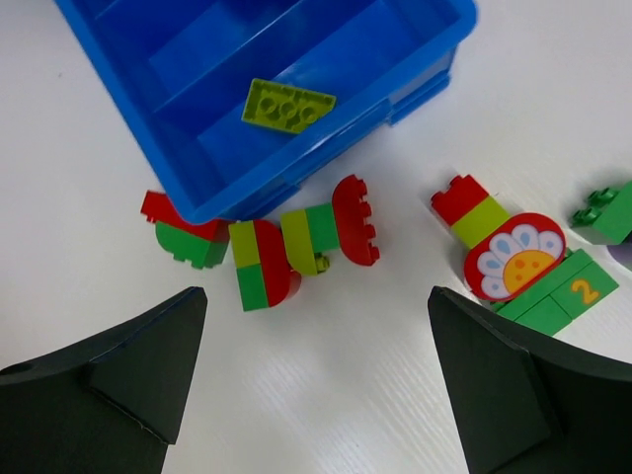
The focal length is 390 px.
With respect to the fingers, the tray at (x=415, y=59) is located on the right.
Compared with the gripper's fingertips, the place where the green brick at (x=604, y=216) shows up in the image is higher.
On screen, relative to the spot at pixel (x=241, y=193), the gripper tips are lower.
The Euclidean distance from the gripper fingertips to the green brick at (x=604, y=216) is 196 mm.
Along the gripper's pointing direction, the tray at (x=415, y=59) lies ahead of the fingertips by 127 mm.
